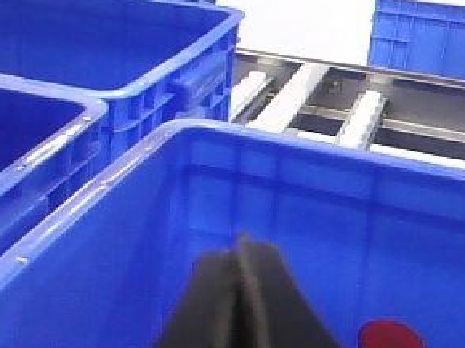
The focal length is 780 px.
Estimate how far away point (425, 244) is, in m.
0.479
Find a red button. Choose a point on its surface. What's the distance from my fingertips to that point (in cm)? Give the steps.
Where the fingertips would meet: pixel (238, 306), depth: about 11.7 cm
Red button: pixel (390, 342), depth: about 44.0 cm
Forward = object depth - fingertip depth = 44.0 - 11.7 = 32.3 cm
Right of the fingertips: about 8.6 cm
Down from the fingertips: about 10.7 cm
Distance = sqrt(forward^2 + right^2 + down^2) = sqrt(32.3^2 + 8.6^2 + 10.7^2) = 35.1 cm
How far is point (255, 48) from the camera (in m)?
1.105
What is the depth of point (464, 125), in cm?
105.4
